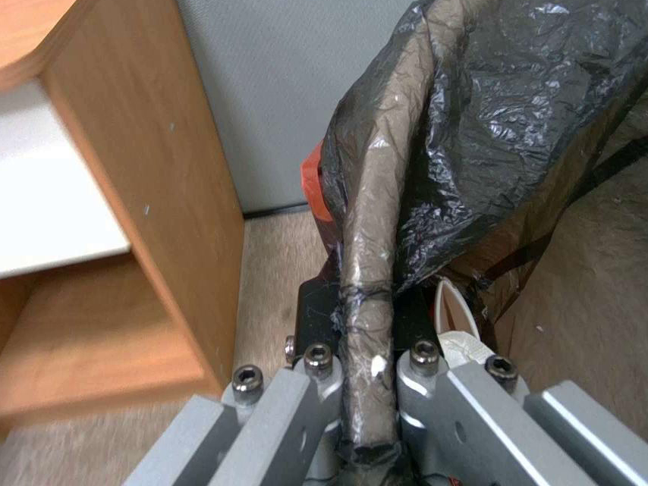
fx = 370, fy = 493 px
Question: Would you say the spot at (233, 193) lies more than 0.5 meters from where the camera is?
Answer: yes

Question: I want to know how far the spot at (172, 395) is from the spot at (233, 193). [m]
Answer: Just about 0.305 meters.

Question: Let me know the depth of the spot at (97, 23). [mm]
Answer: 355 millimeters from the camera.

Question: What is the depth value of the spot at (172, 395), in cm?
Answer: Its depth is about 59.8 centimeters.

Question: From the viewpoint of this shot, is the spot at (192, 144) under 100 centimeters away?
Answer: yes

